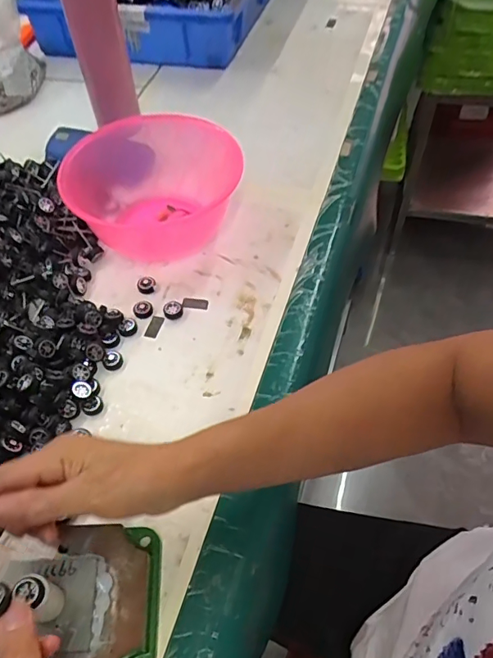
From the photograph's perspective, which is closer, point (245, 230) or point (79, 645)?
point (79, 645)

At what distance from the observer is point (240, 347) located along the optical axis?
50.2 centimetres

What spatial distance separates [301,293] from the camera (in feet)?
1.791

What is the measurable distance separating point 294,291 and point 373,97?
40.8 centimetres

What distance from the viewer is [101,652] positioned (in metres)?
0.292

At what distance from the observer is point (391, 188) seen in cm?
165.0

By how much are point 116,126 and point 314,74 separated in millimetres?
427

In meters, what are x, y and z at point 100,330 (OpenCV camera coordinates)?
(-0.149, 0.005, 0.504)

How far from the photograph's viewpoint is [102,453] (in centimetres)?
30.7

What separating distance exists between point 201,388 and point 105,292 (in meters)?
0.176

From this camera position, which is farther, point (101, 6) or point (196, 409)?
point (101, 6)

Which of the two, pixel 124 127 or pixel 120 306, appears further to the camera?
pixel 124 127

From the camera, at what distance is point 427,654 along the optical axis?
310mm

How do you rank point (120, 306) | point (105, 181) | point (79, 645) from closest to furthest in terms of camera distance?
point (79, 645), point (120, 306), point (105, 181)

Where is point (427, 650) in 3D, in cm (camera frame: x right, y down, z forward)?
(12.3, 21.8, 31.1)

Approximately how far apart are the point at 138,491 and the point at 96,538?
0.292 ft

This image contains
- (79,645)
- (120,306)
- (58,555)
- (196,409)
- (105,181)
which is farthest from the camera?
(105,181)

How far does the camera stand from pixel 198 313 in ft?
1.754

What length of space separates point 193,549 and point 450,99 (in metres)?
1.566

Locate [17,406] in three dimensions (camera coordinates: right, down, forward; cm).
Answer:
(-20.6, 7.1, 42.9)

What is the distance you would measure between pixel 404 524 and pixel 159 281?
1.320 ft

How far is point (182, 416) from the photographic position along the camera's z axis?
450mm

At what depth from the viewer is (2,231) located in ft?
1.800
